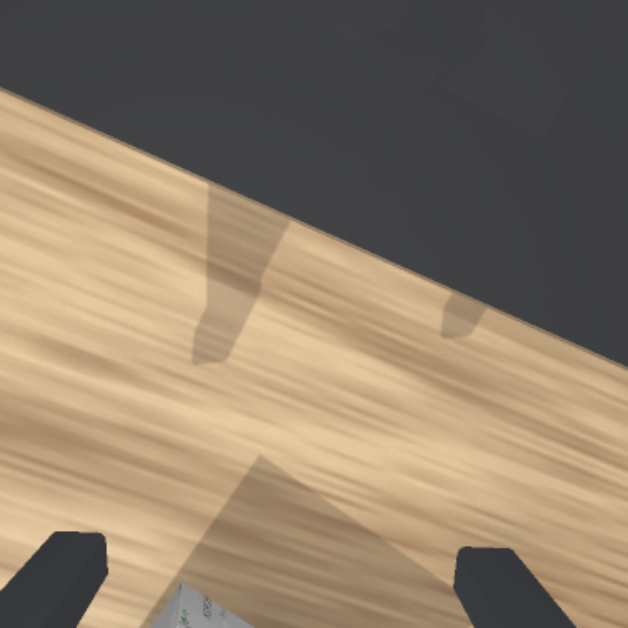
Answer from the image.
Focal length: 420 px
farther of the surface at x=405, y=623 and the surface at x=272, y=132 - the surface at x=272, y=132
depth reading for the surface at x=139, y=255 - 13 centimetres
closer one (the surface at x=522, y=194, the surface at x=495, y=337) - the surface at x=495, y=337
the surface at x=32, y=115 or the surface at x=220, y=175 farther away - the surface at x=220, y=175
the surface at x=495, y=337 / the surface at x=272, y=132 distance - 101 centimetres
